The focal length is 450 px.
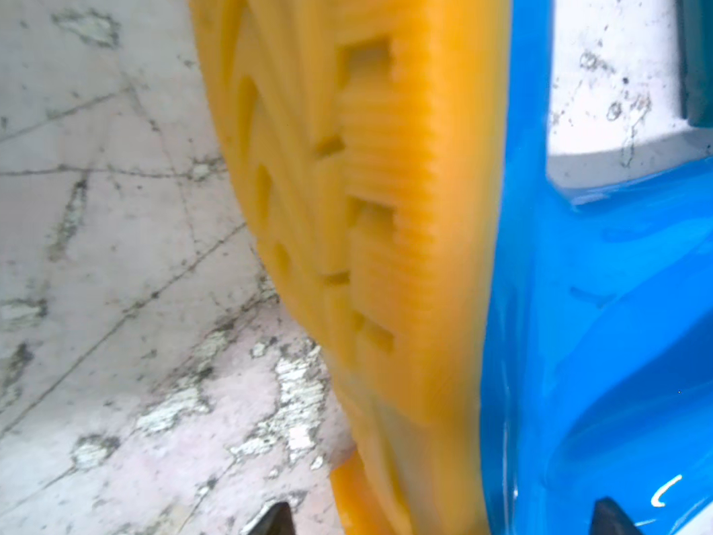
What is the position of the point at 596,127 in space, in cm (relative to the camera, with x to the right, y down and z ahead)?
(8.4, -4.6, 14.6)

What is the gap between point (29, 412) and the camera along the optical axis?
0.126 meters

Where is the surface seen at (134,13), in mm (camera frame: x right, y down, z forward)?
(-48, -53, 114)

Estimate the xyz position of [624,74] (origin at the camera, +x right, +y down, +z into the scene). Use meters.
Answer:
(0.095, -0.064, 0.145)

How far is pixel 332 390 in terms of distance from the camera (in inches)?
5.64

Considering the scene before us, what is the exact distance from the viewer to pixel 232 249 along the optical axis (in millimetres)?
129

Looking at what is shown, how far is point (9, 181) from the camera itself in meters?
0.116

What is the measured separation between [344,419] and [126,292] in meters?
0.068

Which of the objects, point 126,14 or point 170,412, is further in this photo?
point 170,412

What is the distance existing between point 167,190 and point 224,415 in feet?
0.194

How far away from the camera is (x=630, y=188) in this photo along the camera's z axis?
0.150m

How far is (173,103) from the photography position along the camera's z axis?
0.119 meters

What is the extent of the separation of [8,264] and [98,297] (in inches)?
0.70

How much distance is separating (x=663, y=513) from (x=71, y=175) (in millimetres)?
236

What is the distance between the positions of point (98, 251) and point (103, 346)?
2.3 cm

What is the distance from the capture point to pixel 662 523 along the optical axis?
0.178 metres

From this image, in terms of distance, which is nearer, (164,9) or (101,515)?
(164,9)

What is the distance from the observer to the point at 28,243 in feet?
0.390

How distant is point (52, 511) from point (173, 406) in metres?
0.036

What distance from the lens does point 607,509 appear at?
0.265 feet
